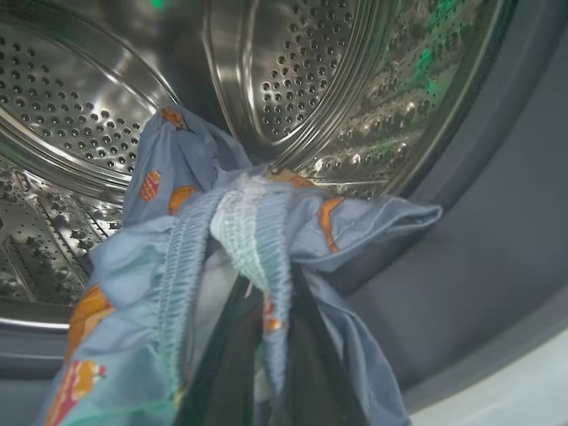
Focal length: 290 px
| estimated depth of point (307, 64) | 14.1 inches. |
| direct distance point (189, 86)–point (307, 64) | 5.9 inches. |
| sensor-to-point (103, 72) distance | 12.5 inches. |
| depth at point (126, 31) | 11.9 inches. |
